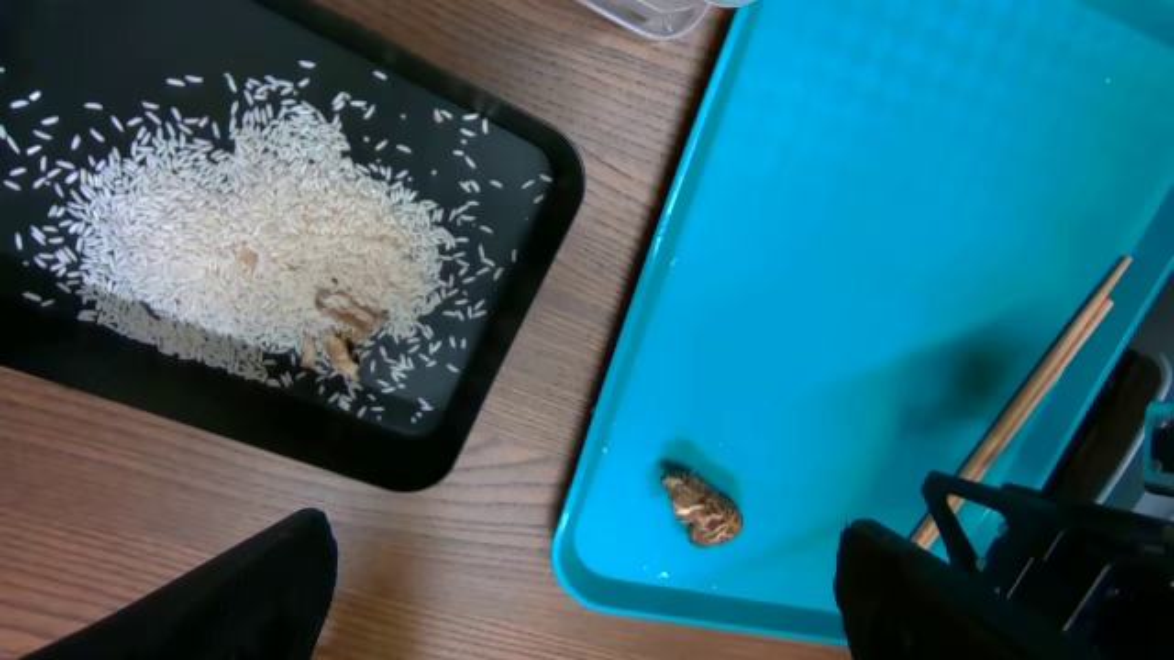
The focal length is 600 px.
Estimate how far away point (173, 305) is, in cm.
27.6
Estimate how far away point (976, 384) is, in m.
0.365
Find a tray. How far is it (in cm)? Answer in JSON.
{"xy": [927, 173], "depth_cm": 31.6}
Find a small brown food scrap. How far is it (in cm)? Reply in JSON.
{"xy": [707, 512], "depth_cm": 33.1}
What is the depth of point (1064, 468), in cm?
39.4
